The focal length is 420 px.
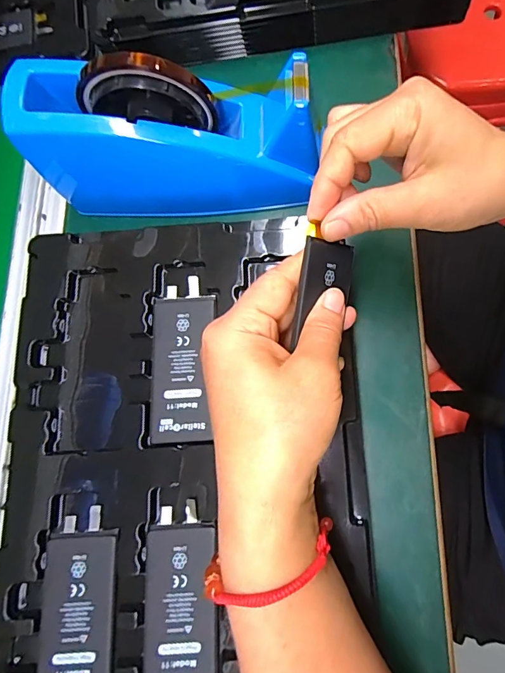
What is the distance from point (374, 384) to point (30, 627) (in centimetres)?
26.2

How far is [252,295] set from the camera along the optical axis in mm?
206

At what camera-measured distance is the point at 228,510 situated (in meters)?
0.19

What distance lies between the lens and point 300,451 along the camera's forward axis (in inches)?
7.09

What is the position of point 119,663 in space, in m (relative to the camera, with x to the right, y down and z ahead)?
(-0.074, 0.190, 0.278)

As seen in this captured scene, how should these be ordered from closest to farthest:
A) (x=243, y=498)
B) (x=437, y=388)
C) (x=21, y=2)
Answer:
(x=243, y=498) → (x=21, y=2) → (x=437, y=388)

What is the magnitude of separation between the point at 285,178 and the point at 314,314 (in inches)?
5.86

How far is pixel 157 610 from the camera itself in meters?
0.28

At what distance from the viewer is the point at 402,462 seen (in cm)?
30.6

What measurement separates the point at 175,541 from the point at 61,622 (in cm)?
7.9

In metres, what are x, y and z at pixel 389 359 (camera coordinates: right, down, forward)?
(0.110, 0.017, 0.321)

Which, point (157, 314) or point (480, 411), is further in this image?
point (480, 411)

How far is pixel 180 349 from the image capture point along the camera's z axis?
30.2cm

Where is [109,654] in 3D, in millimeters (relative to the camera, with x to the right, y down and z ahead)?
(-80, 187, 280)

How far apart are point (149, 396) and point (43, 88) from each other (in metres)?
0.22

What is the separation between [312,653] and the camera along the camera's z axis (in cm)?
18.6

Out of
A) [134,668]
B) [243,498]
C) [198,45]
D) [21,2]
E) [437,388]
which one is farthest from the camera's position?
[437,388]

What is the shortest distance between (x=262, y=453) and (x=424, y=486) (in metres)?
0.18

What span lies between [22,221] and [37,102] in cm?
12.2

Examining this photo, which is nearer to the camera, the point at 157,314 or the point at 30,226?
the point at 157,314

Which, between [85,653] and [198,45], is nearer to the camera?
[85,653]

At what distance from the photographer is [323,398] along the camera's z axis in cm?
18.6

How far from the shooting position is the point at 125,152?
301 millimetres
